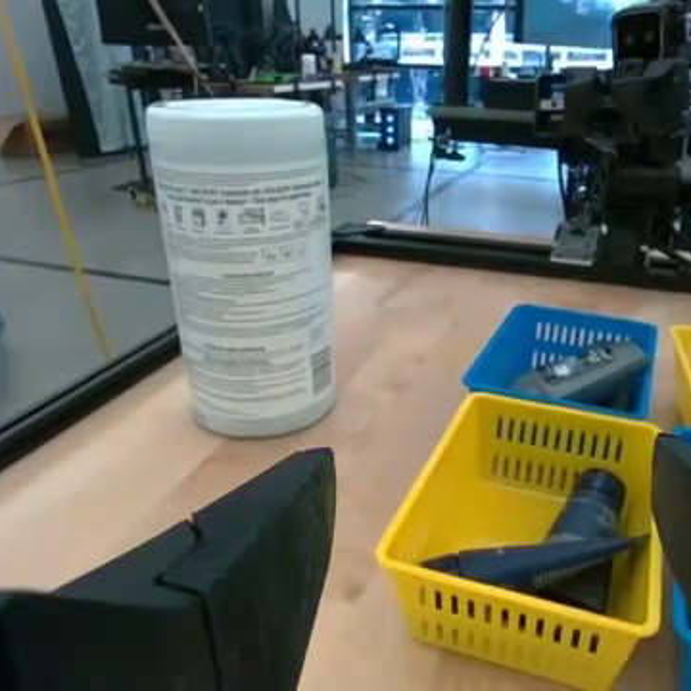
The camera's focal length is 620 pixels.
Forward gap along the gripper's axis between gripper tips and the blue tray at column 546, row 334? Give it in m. Close to 0.386 m.
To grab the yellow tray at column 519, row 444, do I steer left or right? Confirmed: right.
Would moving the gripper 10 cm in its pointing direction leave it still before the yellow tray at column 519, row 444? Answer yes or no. Yes.
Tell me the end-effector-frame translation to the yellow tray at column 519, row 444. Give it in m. Move 0.041 m right, 0.124 m down and 0.236 m forward.
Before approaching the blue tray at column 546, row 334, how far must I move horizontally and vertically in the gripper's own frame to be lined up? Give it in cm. The sideways and vertical offset from the gripper's axis to the blue tray at column 546, row 334 is 8.0 cm right and 10.5 cm down.
